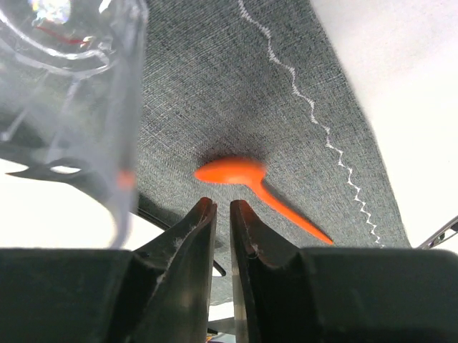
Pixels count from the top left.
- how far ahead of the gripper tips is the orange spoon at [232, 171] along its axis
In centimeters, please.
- 2.7 cm.
